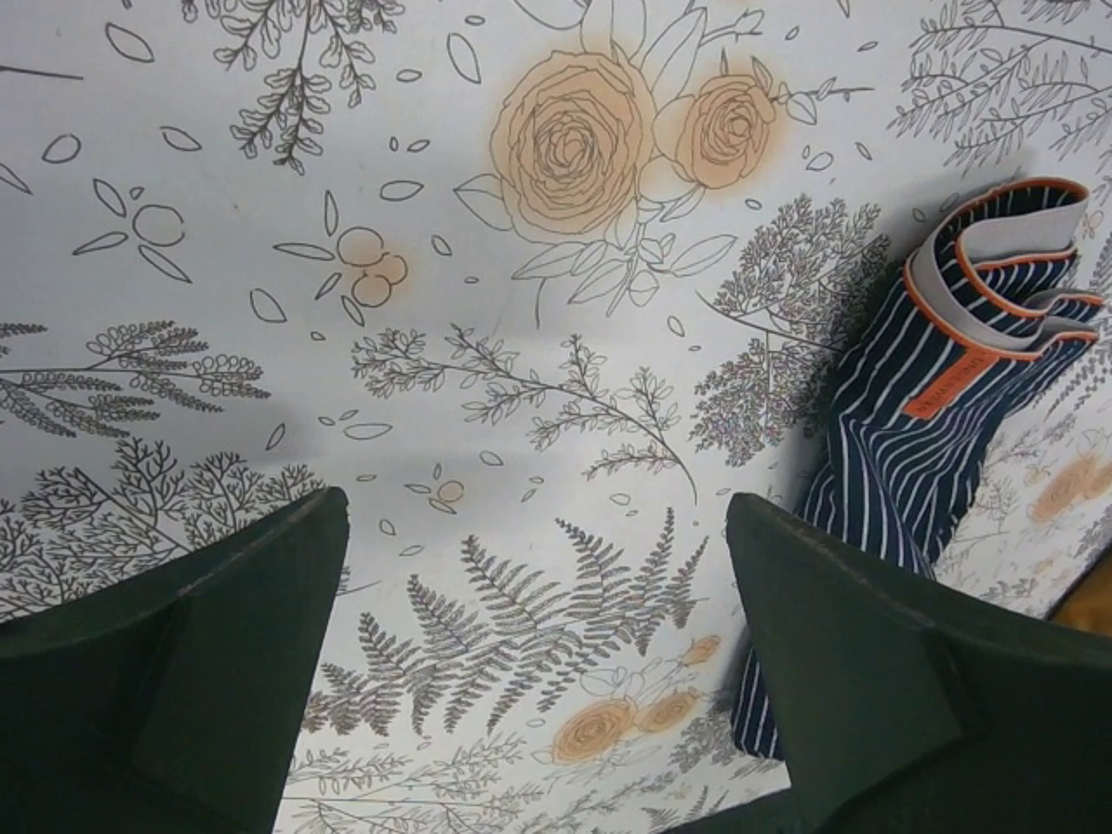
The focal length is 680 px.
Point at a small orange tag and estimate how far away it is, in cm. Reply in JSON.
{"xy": [975, 360], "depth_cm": 19.9}
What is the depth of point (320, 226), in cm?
13.5
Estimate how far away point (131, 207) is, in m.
0.120
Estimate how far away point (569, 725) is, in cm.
27.8
